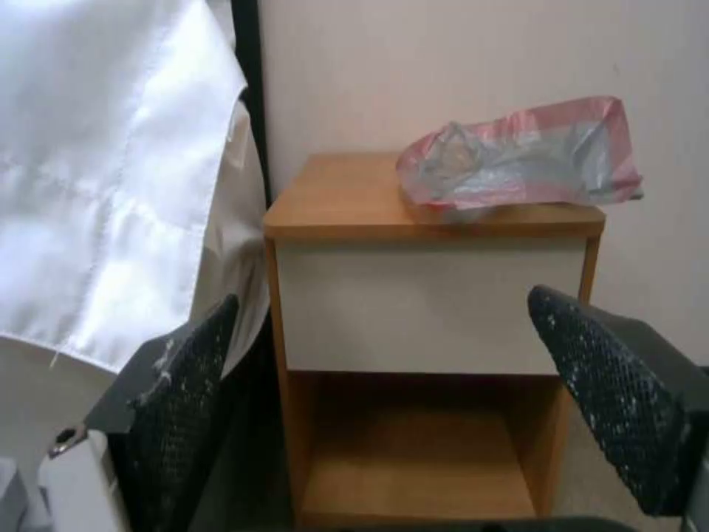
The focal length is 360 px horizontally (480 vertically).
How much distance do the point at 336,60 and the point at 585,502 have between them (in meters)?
0.77

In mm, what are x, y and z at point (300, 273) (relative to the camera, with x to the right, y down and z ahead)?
(-69, 2, 459)

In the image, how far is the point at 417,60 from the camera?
2.197 ft

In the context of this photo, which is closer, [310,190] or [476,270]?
[476,270]

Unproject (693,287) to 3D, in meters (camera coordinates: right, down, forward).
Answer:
(0.729, 0.025, 0.773)

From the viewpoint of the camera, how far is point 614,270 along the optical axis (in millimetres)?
774

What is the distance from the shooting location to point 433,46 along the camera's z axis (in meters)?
0.66

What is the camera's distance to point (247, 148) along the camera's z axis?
22.04 inches

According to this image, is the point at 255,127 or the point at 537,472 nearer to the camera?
the point at 537,472

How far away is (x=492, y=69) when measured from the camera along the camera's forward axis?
665mm

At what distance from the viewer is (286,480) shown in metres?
0.71

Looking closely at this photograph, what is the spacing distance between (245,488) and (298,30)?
659 mm

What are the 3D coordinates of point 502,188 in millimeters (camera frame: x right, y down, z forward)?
(145, -61, 352)

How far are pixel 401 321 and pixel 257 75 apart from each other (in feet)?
1.51

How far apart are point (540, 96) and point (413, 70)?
0.792 feet

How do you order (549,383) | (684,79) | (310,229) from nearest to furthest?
(310,229)
(549,383)
(684,79)

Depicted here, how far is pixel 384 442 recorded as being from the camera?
688 mm

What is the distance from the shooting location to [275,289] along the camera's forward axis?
46.9 cm

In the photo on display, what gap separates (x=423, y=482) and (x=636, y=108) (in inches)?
25.57

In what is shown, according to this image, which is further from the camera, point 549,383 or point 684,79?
point 684,79

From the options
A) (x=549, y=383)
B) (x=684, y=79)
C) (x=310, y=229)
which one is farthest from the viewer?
(x=684, y=79)

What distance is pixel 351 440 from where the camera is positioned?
2.276 ft

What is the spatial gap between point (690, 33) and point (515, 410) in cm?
57.9
